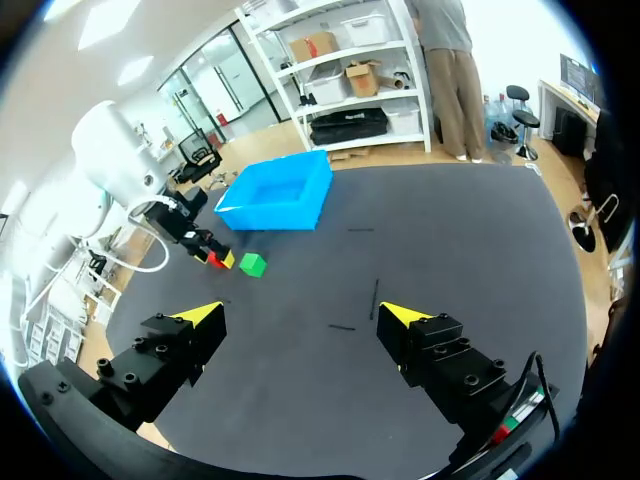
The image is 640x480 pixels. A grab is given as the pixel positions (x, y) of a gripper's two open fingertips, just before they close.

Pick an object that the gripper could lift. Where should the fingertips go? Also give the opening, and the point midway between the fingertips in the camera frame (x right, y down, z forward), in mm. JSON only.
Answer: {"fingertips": [[248, 282], [262, 254]], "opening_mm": 59, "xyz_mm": [-95, 63, 369]}

